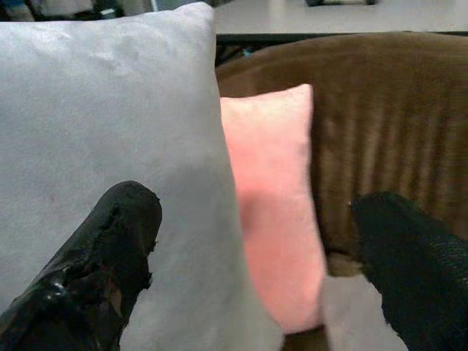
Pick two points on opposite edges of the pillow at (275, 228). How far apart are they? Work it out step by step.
True size ≈ 36.2 cm
Endpoints: (265, 94), (284, 331)
Apparent size = sqrt((284 - 265)^2 + (331 - 94)^2) = 238 px
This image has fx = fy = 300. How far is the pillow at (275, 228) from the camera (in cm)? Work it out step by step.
Distance = focal length * true size / apparent size = 300 * 36.2 / 238 = 45.6 cm
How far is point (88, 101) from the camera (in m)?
0.168
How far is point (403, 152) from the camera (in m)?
0.473
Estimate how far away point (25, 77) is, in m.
0.163
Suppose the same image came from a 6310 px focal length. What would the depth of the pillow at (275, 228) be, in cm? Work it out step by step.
Distance = focal length * true size / apparent size = 6310 * 36.2 / 238 = 959.8 cm
